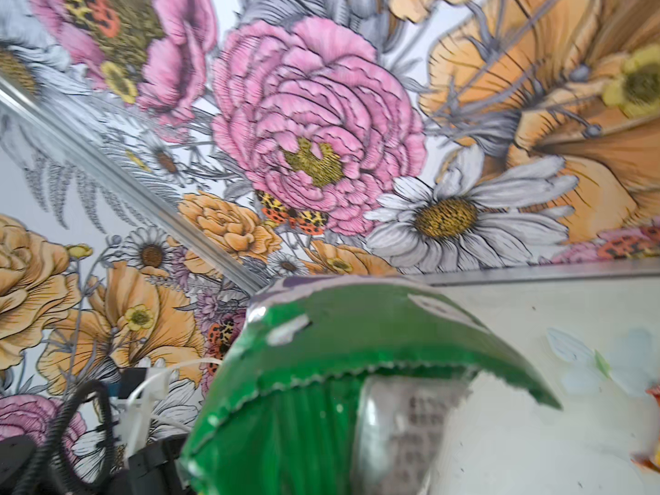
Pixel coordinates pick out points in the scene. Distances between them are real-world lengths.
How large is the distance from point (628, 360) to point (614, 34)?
0.334 meters

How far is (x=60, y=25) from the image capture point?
18.28 inches

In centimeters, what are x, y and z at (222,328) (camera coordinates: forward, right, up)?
(88.3, -31.3, -22.1)

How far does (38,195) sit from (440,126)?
76.4cm

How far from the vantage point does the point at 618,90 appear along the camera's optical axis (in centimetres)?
30.2

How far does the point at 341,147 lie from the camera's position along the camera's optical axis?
0.461 metres

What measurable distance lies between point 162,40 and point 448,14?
366 mm

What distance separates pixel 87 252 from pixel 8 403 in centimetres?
29.2

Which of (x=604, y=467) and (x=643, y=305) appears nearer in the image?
(x=604, y=467)

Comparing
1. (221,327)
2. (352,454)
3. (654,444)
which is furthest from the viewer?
(221,327)

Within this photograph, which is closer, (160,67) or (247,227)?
(160,67)

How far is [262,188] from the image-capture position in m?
0.603

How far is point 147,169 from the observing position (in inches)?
26.90

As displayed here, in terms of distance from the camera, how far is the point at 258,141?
512 mm

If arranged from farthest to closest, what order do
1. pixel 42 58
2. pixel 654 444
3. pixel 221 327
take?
1. pixel 221 327
2. pixel 42 58
3. pixel 654 444

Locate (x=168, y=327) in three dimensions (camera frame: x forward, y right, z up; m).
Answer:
(0.772, -0.412, -0.191)

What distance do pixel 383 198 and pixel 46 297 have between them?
2.250 ft

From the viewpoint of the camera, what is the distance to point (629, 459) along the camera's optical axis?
0.324 meters

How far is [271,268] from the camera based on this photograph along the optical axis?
0.879 metres

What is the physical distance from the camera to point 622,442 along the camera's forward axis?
335 millimetres

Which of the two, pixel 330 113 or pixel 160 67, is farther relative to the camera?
pixel 160 67

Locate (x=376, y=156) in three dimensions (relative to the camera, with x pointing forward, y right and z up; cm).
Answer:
(45.2, 6.7, 12.1)

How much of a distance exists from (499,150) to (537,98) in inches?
2.62
